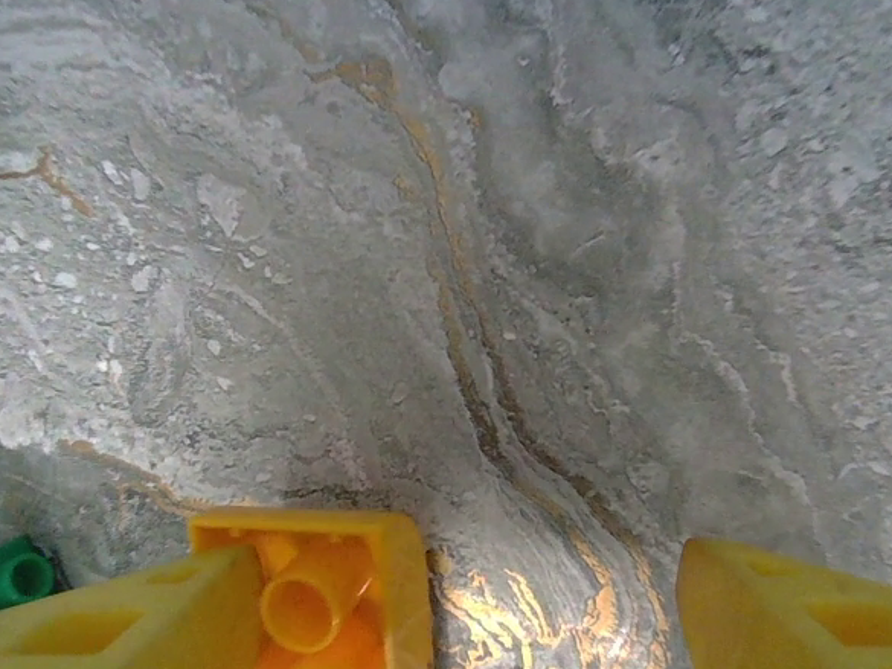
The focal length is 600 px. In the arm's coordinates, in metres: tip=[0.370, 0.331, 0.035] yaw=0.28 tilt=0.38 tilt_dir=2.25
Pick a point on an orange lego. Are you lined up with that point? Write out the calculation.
Orange lego: pixel (346, 616)
Going straight down, the gripper lands at: (483, 534)
Gap right in the image ≈ -0.018 m
Gap up in the image ≈ -0.004 m
Image right, in the arm's axes = (cos(yaw), sin(yaw)) = (cos(0.28), sin(0.28)) = (0.961, 0.276)
Image up, in the arm's axes = (-sin(yaw), cos(yaw)) = (-0.276, 0.961)
Move = gap right × image right + gap up × image up = -0.018 × (0.961, 0.276) + (-0.004) × (-0.276, 0.961) = (-0.016, -0.009) m
New position = tip + move = (0.370, 0.331) + (-0.016, -0.009) = (0.354, 0.322) m
Distance to move = √((-0.016)² + (-0.009)²) = 0.018 m
Lined up (within 0.02 m)? 0.018 < 0.02, so yes
